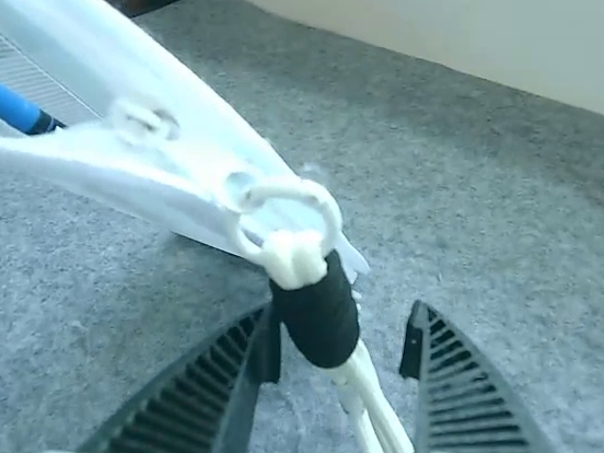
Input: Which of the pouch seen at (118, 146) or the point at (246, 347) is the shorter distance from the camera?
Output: Closer: the pouch seen at (118, 146)
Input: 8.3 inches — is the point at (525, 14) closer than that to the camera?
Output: no
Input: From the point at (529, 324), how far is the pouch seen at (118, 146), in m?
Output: 0.23 metres or so.
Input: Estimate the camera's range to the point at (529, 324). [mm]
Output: Looks like 249 millimetres.
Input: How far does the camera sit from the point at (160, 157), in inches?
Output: 4 inches or so.
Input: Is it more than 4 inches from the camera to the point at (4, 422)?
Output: yes
